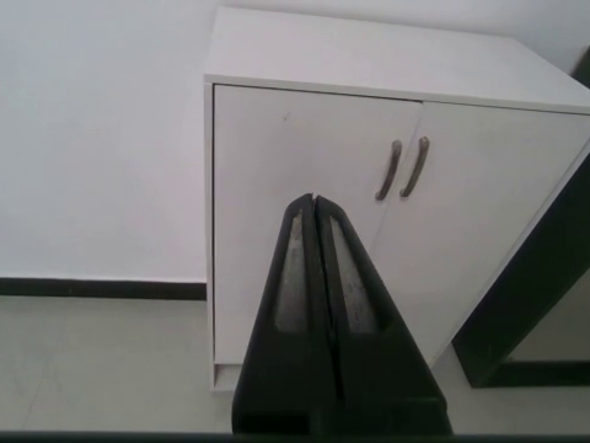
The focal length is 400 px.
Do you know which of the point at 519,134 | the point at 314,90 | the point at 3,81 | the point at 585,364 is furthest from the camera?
the point at 585,364

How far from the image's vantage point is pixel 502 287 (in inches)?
35.09

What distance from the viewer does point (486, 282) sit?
0.693 metres

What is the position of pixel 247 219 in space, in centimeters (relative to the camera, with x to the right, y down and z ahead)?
(-6.3, -0.3, 52.8)

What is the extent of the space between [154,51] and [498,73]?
1.666ft

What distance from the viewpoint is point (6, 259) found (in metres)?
0.911

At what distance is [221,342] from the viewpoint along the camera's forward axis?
0.734 meters

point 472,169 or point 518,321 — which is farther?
point 518,321

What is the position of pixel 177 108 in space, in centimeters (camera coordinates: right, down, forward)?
(-20.7, -19.8, 70.0)

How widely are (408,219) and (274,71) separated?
0.281 meters

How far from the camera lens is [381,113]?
44.8 cm

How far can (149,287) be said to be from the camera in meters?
1.004

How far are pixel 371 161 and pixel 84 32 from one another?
0.488 metres

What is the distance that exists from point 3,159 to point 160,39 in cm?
39.8

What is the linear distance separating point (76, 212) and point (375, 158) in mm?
664

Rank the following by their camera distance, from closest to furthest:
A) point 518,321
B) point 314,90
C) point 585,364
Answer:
point 314,90
point 518,321
point 585,364

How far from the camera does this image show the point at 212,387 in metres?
0.865

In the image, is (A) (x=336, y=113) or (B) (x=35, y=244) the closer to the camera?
(A) (x=336, y=113)

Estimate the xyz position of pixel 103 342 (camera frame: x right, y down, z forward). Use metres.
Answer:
(-0.461, 0.291, 0.942)

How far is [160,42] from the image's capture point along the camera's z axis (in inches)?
24.70

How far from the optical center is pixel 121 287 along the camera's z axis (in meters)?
0.995

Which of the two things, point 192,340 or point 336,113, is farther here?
point 192,340

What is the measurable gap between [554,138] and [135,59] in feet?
2.030
